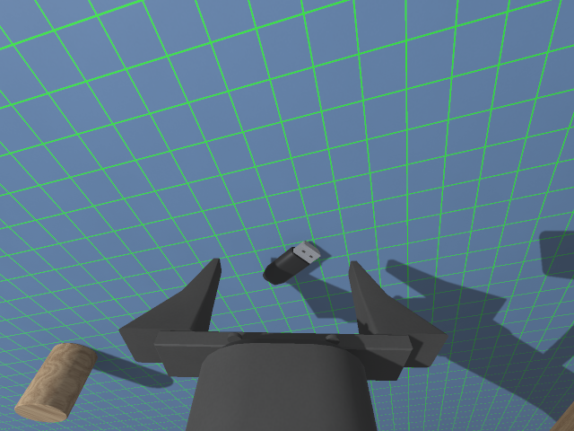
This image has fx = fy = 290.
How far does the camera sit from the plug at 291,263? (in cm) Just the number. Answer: 17.1
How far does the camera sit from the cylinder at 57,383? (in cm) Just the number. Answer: 21.1
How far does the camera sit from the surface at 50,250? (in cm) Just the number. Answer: 17.2
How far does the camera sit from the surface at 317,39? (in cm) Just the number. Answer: 10.9
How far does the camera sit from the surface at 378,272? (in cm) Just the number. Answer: 18.9
